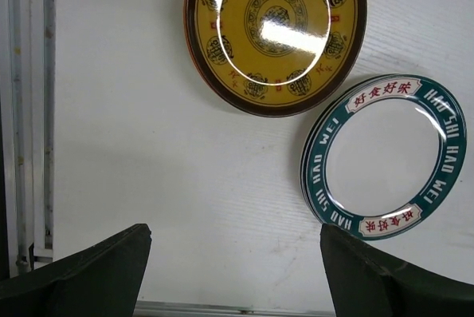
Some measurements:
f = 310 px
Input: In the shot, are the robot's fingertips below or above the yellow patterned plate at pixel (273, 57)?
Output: below
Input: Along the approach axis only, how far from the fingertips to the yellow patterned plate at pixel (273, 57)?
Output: ~7.1 in
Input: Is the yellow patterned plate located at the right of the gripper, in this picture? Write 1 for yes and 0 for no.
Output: 1
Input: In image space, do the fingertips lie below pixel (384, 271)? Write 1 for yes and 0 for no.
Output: 0
